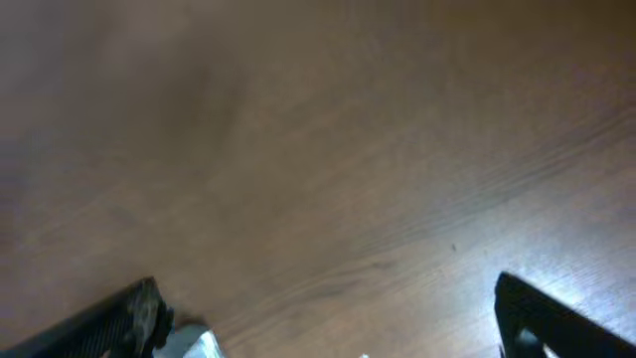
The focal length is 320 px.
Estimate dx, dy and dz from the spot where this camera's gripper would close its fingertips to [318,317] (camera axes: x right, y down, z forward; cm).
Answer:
(0.3, 9.0, 19.1)

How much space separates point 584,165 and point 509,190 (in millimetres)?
65

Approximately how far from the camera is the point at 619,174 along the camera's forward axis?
0.267 metres

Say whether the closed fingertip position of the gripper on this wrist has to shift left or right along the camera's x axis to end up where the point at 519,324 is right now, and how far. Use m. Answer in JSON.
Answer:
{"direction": "right", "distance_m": 0.049}

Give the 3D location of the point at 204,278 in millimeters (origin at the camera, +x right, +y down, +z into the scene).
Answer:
(-102, 93, 295)

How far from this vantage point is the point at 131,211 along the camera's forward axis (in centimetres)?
30.1

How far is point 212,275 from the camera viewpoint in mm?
294

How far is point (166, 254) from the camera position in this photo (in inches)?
11.72

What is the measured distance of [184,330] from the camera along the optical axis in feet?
0.963

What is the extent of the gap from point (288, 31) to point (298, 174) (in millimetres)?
130

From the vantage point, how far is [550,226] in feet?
0.889

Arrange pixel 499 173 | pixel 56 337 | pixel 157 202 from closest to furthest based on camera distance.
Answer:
pixel 56 337
pixel 499 173
pixel 157 202

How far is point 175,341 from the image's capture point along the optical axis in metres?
0.290

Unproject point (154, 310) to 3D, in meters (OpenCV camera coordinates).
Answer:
(-0.042, 0.035, 0.084)

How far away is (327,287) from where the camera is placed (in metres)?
0.286

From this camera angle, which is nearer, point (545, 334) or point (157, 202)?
point (545, 334)

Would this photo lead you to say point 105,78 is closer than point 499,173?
No

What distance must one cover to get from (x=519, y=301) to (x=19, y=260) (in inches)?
16.27

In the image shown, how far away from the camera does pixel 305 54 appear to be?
0.290m

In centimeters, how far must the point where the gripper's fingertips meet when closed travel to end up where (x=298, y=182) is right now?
19.6

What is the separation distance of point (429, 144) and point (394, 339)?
17.3 centimetres

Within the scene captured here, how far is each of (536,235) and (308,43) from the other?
0.258 metres

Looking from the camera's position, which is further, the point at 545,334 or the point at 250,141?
the point at 250,141

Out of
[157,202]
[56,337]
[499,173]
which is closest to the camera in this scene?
[56,337]

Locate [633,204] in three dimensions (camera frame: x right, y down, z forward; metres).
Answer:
(0.265, 0.022, 0.266)

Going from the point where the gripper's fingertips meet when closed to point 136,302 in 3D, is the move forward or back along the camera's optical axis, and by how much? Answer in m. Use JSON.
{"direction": "back", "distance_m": 0.018}

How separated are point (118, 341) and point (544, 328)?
0.093 metres
